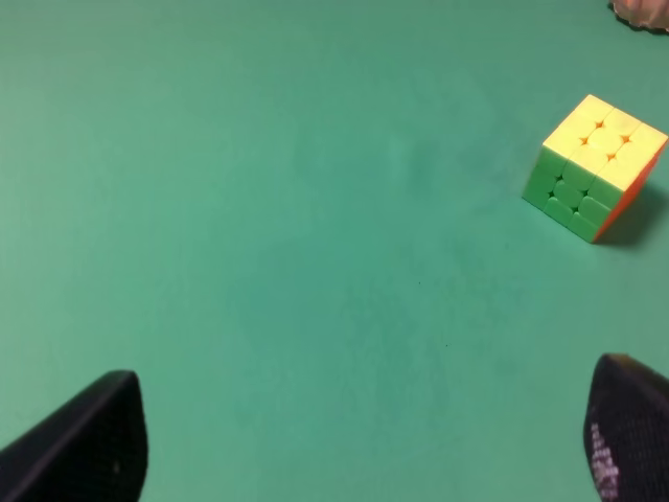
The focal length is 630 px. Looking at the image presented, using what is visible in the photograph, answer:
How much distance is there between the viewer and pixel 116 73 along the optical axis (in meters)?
0.52

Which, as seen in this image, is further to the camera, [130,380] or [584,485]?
[584,485]

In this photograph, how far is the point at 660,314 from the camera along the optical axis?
0.39 m

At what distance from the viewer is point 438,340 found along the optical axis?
1.267 ft

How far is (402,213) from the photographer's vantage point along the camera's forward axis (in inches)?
17.02

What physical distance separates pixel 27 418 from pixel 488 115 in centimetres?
36.6

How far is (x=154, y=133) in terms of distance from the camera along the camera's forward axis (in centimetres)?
48.4

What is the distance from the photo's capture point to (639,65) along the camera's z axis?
1.579 ft

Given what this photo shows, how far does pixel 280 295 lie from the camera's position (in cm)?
40.9

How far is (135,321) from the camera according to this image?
40.7 centimetres

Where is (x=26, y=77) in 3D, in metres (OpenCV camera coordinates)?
(-0.250, -0.137, 0.522)

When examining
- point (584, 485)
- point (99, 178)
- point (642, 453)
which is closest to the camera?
point (642, 453)

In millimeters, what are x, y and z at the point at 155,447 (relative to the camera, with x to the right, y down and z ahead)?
(-102, 115, 366)

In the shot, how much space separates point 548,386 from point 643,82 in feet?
0.82

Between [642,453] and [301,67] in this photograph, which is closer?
[642,453]

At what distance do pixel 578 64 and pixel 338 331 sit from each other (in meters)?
0.28

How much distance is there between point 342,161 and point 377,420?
0.613 ft

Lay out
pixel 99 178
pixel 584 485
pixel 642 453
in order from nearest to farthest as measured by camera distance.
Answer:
pixel 642 453 → pixel 584 485 → pixel 99 178

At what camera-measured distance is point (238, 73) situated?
508 mm

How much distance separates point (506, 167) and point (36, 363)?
0.33 metres

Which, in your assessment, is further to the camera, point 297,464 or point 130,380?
point 297,464

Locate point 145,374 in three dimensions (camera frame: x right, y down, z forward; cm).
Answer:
(-11.4, 7.8, 38.9)

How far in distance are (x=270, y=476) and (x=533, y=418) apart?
150mm
